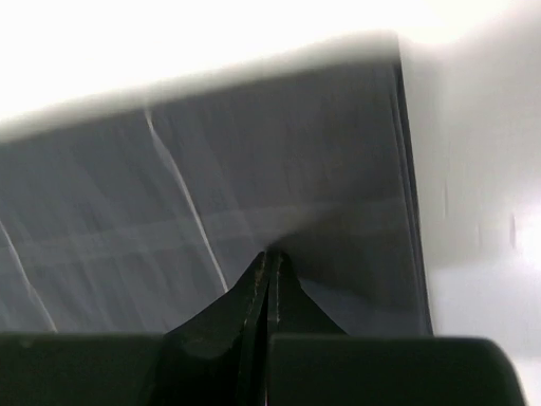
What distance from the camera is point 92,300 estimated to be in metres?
0.186

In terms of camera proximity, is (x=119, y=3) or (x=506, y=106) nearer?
(x=506, y=106)

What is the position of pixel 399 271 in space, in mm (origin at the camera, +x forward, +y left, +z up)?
(138, -44, -23)

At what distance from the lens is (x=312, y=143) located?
0.430ft

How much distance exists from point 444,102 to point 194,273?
0.108 meters

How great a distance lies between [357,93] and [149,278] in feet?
0.360

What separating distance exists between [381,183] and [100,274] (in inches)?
4.85

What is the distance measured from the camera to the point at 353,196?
0.133m

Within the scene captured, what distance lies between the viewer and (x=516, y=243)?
124 millimetres

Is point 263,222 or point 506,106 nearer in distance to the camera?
point 506,106

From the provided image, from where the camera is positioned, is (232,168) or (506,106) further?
(232,168)

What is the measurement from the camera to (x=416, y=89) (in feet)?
0.385

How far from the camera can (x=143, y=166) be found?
0.153 metres

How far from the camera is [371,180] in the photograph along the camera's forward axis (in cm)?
13.0

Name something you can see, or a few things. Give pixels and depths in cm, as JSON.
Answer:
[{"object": "mat", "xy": [153, 202], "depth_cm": 15.7}]

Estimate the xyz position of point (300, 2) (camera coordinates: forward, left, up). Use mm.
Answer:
(118, -9, 57)

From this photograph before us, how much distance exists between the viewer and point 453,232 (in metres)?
0.129

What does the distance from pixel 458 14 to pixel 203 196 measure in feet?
0.319
